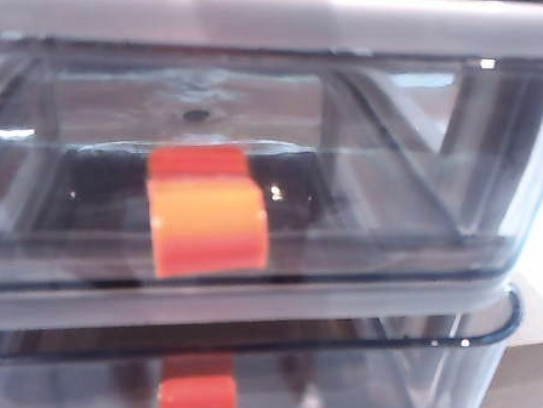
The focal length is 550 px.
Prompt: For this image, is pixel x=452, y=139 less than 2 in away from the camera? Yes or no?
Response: No

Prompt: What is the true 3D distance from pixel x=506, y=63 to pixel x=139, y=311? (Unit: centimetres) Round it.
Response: 7 cm

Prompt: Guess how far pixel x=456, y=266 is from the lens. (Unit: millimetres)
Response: 104 mm

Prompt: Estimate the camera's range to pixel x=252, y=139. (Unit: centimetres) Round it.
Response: 9 cm

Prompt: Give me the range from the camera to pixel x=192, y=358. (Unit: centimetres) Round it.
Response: 12 cm

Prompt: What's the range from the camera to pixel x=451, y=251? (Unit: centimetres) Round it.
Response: 10 cm

